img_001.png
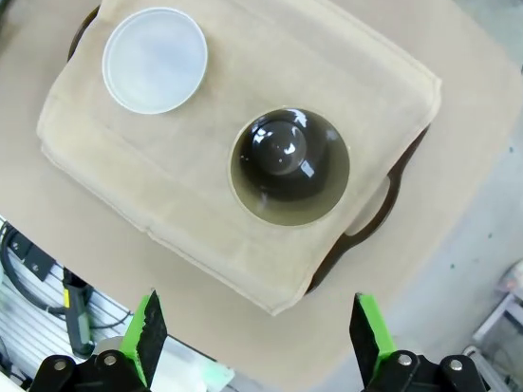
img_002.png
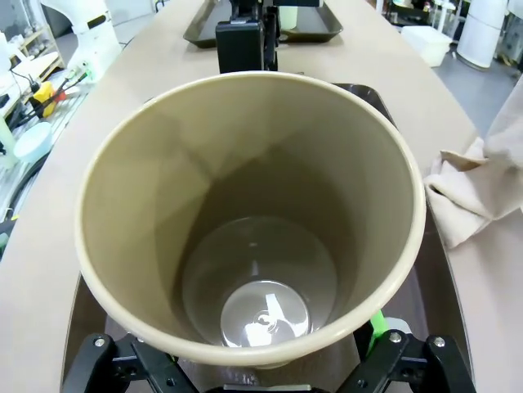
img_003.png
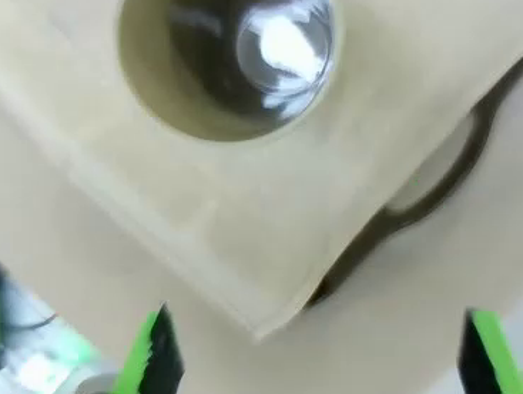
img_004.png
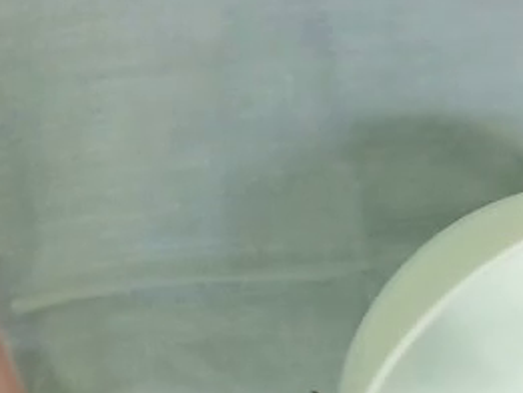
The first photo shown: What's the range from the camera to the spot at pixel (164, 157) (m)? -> around 0.388m
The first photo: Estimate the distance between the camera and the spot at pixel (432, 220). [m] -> around 0.414m
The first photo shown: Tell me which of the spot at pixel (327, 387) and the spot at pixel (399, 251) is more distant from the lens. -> the spot at pixel (327, 387)
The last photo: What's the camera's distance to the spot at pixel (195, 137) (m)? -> around 0.192m
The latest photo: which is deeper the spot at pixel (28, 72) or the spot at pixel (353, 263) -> the spot at pixel (353, 263)
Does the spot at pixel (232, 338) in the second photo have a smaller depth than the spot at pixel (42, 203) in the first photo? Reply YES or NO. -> YES
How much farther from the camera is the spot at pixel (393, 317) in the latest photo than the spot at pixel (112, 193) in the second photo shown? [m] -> 0.057m
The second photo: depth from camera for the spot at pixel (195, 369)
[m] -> around 0.171m
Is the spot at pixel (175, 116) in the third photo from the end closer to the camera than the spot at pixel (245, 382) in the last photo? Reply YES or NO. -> YES
